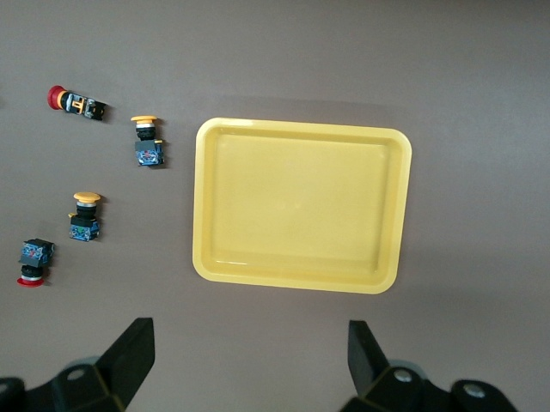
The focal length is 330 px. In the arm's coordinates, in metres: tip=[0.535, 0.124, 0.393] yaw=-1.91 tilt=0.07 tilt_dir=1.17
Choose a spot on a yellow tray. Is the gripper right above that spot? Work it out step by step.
Yellow tray: pixel (301, 129)
Where the gripper would land: (284, 216)
Gap right in the picture ≈ 0.029 m
Gap up in the picture ≈ 0.140 m
Picture right, in the arm's axes = (cos(yaw), sin(yaw)) = (cos(-1.91), sin(-1.91)) = (-0.333, -0.943)
Picture up, in the arm's axes = (-sin(yaw), cos(yaw)) = (0.943, -0.333)
Move = gap right · picture right + gap up · picture up = 0.029 · (-0.333, -0.943) + 0.140 · (0.943, -0.333) = (0.122, -0.074) m
New position = tip + move = (0.535, 0.124) + (0.122, -0.074) = (0.657, 0.050) m
Length of the move = √(0.122² + (-0.074)²) = 0.143 m
Lined up (within 0.02 m)? 0.143 ≥ 0.02, so no
